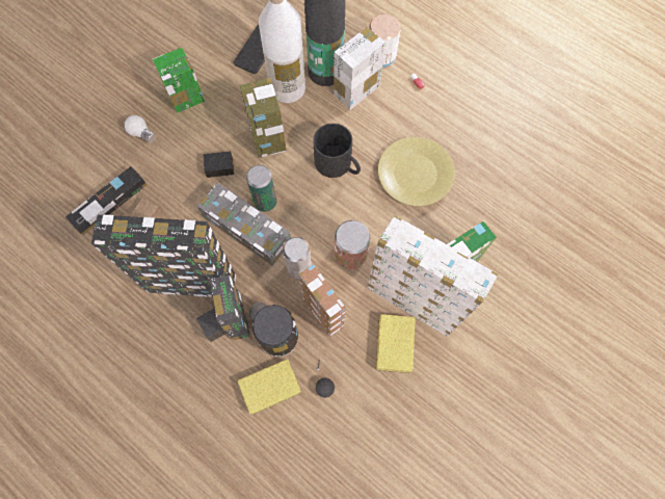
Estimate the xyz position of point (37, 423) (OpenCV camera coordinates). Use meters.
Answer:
(-0.591, 0.349, 1.146)

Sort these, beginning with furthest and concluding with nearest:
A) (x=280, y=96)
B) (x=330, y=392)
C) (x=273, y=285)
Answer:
(x=280, y=96), (x=273, y=285), (x=330, y=392)

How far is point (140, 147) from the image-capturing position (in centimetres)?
135.4

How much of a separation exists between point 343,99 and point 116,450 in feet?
3.013

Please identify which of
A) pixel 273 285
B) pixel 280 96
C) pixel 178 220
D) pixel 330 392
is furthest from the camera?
pixel 280 96

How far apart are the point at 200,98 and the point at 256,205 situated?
32.0 cm

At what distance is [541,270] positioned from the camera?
1.256 m

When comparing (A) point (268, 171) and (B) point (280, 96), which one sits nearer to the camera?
(A) point (268, 171)

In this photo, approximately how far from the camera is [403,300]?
3.825ft

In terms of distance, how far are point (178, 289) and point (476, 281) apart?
0.614m

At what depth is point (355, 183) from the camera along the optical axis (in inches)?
52.16

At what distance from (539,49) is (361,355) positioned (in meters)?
0.903

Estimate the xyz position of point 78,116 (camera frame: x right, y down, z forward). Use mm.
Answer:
(-614, -320, 1381)

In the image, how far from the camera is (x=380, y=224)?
1292 mm

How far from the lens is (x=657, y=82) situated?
4.657 feet

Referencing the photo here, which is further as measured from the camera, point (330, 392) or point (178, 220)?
point (330, 392)

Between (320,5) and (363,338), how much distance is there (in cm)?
69.5

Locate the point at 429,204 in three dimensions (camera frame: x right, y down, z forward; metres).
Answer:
(0.219, -0.102, 1.288)

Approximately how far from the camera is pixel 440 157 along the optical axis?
1334 mm

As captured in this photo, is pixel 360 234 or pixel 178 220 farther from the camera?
pixel 360 234

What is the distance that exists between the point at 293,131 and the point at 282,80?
4.79 inches

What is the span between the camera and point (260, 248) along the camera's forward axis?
3.948ft

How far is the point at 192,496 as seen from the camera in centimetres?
110.3
